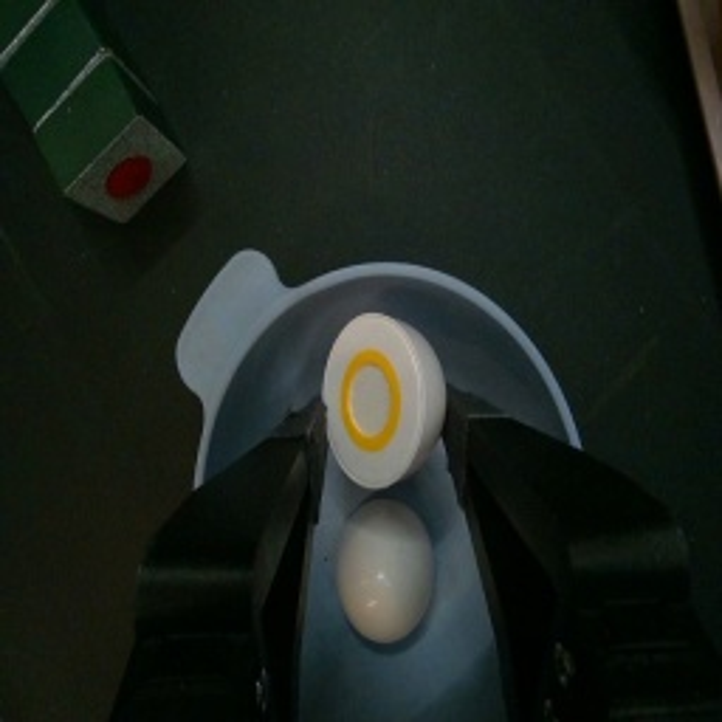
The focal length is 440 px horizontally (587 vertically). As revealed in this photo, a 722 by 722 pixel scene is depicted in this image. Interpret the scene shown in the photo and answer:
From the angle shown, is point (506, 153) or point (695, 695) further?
point (506, 153)

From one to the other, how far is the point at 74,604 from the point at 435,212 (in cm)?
19.9

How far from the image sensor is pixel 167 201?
193 millimetres

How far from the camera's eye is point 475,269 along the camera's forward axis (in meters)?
0.18

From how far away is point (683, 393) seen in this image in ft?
0.55

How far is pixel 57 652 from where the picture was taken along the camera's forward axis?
0.19 m

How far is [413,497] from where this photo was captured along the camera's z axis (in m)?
0.17

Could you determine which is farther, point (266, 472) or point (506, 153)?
point (506, 153)

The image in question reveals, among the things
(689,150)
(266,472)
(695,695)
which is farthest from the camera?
(689,150)

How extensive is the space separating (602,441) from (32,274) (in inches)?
9.86

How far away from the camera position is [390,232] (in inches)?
7.23

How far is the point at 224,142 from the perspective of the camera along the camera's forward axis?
0.631ft

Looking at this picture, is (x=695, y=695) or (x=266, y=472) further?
(x=266, y=472)

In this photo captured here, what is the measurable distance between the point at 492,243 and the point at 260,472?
4.86 inches

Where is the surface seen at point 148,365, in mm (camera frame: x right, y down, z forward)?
(-94, 2, 192)

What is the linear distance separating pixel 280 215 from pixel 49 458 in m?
0.13

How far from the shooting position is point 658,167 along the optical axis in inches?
6.76

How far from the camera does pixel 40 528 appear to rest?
194mm

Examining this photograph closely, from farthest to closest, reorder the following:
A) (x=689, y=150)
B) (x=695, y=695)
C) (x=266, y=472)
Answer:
1. (x=689, y=150)
2. (x=266, y=472)
3. (x=695, y=695)

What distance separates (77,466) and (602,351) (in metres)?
0.23

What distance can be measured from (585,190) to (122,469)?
212 mm

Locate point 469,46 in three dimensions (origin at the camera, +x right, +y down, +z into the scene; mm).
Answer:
(44, -97, 182)

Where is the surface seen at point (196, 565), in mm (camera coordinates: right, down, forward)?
(-27, 25, 72)
